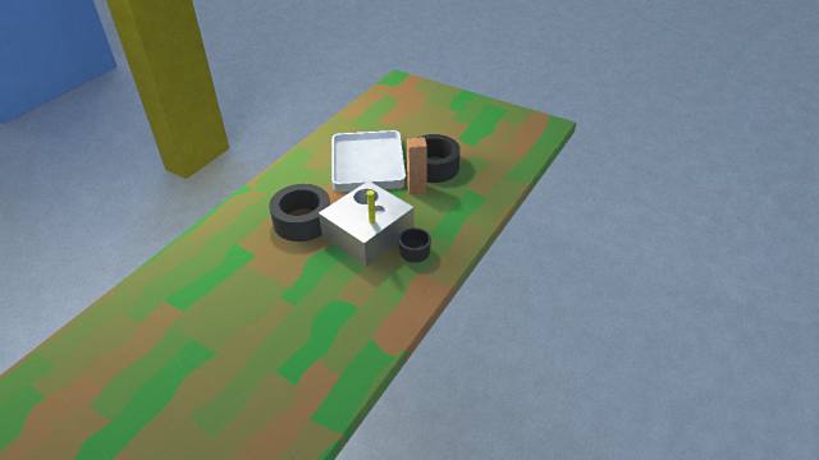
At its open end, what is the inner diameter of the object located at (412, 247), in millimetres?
50
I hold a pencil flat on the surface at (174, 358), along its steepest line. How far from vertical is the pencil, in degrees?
90
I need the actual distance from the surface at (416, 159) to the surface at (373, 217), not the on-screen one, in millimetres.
173
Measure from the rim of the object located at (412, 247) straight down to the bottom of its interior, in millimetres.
25
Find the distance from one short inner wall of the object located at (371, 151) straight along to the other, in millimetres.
172
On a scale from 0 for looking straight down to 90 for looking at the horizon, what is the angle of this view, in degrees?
47
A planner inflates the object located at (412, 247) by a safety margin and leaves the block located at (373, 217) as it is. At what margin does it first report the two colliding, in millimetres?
10
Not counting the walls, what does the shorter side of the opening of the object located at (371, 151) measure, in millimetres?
141
